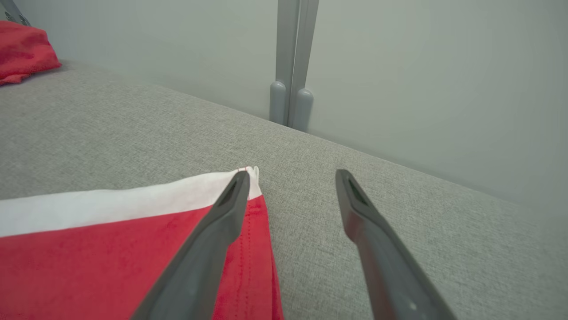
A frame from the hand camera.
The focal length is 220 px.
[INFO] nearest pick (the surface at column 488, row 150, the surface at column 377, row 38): The surface at column 377, row 38.
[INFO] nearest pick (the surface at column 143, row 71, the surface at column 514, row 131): The surface at column 514, row 131.
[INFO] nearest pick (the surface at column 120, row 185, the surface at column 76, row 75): The surface at column 120, row 185.
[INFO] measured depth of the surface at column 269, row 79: 0.505 meters.
